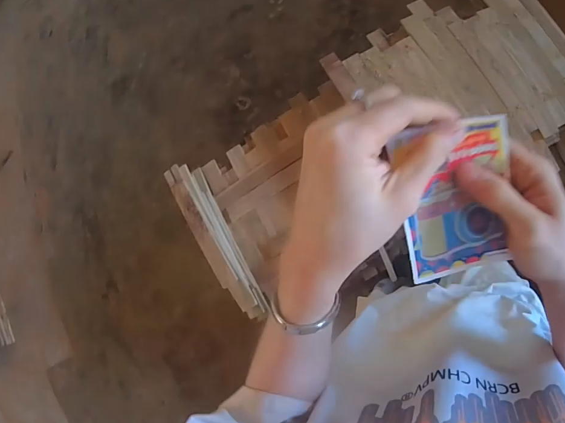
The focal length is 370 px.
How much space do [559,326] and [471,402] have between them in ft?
0.361

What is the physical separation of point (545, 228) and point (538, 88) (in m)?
0.701

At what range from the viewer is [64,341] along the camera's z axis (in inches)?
72.44

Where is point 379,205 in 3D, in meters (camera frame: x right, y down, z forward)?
(0.053, -0.004, 0.201)

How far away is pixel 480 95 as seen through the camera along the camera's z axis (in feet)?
2.368

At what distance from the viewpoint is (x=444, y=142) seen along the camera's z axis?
0.203m

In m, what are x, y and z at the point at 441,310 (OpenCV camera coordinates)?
(0.182, 0.112, 0.389)

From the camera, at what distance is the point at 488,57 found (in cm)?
71.2

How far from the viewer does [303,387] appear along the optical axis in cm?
31.6

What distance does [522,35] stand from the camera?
0.678 metres

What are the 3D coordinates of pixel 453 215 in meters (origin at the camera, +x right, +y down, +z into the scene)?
(0.113, 0.000, 0.230)

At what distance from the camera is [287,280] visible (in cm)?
24.6

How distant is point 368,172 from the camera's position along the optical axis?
19.5 cm

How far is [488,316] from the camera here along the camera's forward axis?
0.356m
